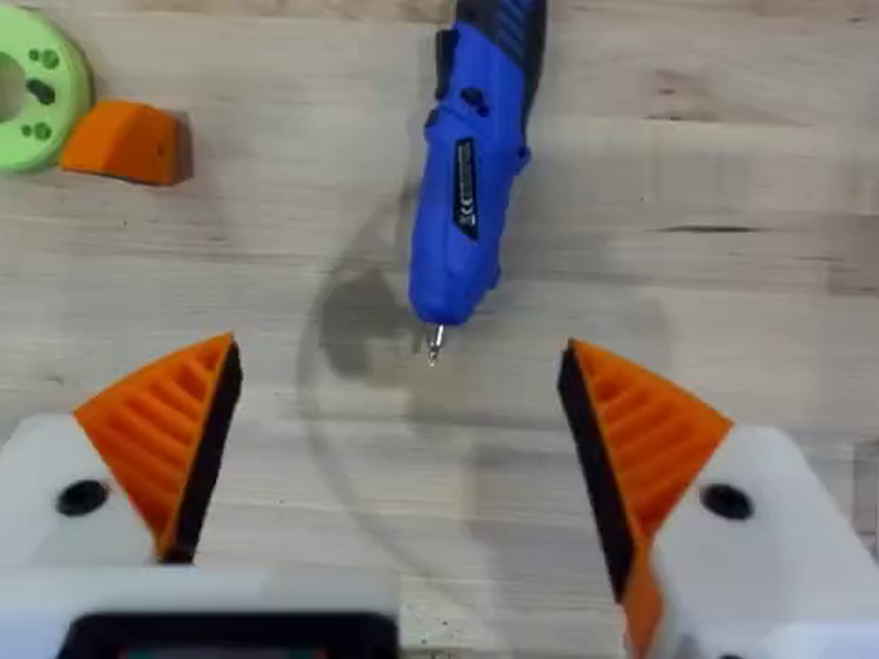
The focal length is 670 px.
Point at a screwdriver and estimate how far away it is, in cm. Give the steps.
Position in the image: (489, 52)
Edges: (423, 174), (511, 184)
Span in the image = sqrt((511 - 423)^2 + (184 - 174)^2) = 89 px
True span: about 4.5 cm
Depth = focal length * true span / span in the image = 670 * 4.5 / 89 = 33.9 cm
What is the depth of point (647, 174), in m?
0.37
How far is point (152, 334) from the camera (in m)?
0.40
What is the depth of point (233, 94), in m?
0.38
